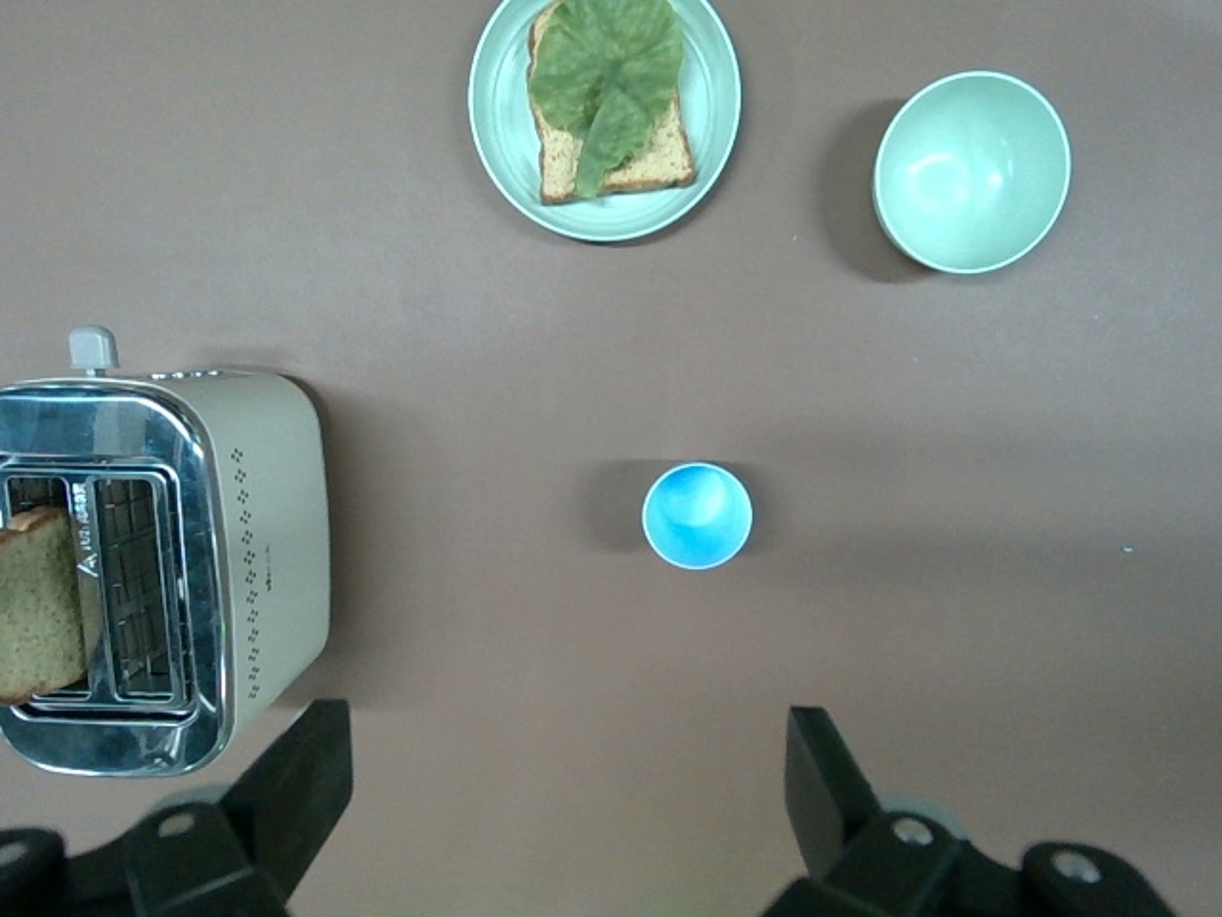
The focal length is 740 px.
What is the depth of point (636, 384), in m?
0.594
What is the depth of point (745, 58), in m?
0.552
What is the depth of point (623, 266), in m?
0.579
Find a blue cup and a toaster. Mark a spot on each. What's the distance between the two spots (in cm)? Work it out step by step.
Blue cup: at (697, 507), depth ≈ 59.9 cm
Toaster: at (188, 482), depth ≈ 43.2 cm
Difference across the image ≈ 31.8 cm
Depth difference = 59.9 − 43.2 = 16.7 cm
Distance = √(difference across the image² + depth difference²) = √(31.8² + 16.7²) = 35.9 cm
